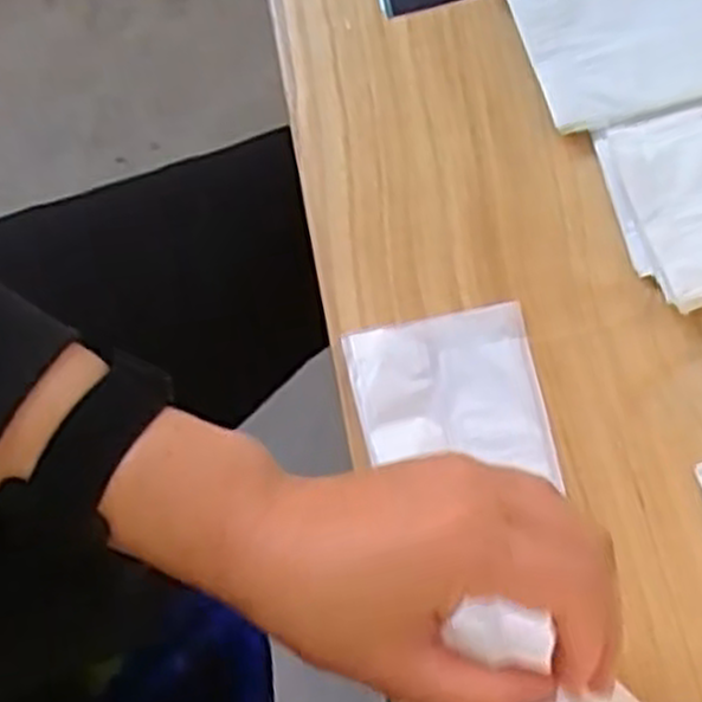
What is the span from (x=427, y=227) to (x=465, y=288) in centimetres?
3.6

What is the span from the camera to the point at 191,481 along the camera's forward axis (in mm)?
291

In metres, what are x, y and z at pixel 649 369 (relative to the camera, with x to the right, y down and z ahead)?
(0.133, 0.008, 0.406)

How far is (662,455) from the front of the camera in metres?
0.394

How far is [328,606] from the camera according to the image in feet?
0.908

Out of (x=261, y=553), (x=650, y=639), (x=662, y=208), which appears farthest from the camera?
(x=662, y=208)

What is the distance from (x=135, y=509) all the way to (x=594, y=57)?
0.315m

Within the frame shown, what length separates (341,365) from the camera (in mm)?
421

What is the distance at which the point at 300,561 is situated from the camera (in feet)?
0.918

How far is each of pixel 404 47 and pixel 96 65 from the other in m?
0.748

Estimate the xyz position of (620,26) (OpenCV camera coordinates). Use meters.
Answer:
(0.137, -0.164, 0.457)

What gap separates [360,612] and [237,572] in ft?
0.129

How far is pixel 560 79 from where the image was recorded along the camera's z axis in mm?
450

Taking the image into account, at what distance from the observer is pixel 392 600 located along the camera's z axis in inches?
10.78

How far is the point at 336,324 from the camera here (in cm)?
43.3

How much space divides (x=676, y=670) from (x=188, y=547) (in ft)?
0.694

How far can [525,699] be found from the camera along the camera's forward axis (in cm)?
28.3

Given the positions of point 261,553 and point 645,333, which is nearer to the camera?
point 261,553

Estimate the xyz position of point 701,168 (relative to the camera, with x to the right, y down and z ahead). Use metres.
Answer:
(0.166, -0.086, 0.427)

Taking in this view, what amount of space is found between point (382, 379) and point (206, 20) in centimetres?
82.7

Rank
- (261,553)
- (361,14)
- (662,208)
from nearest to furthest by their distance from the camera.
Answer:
(261,553) → (662,208) → (361,14)

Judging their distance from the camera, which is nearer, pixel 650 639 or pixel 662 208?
pixel 650 639

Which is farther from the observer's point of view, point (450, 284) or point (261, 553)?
point (450, 284)
